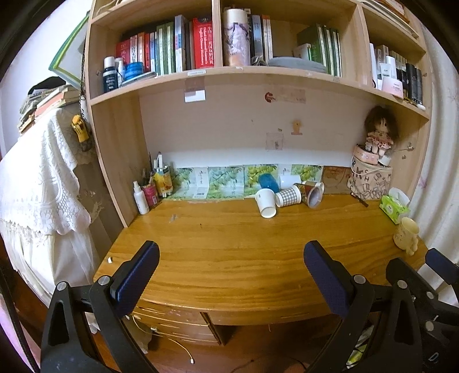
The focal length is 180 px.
In image terms, which way, right or left, should the gripper shift to go from the white spray bottle @ [140, 198] over to the checked cup @ [288, 196]? Answer: right
If the white spray bottle @ [140, 198] were turned to face the brown cup @ [311, 194], would it be facing to the right or left in the photo? Answer: right
If this photo were printed and then turned round through a full circle, which side would the brown cup @ [311, 194] be on, left or right? Answer: right
